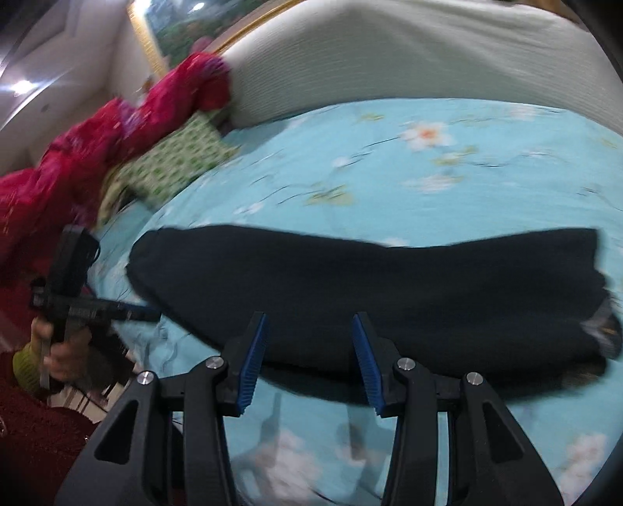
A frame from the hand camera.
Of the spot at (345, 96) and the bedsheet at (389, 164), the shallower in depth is the bedsheet at (389, 164).
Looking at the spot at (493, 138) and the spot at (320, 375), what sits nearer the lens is the spot at (320, 375).
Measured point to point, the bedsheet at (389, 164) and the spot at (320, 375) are 35.1 centimetres apart.
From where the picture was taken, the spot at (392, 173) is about 35.8 centimetres away.
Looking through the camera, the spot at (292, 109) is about 65.0 centimetres away.
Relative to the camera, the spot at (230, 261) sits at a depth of 28.1 centimetres.
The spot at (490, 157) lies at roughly 28.1 centimetres from the camera.
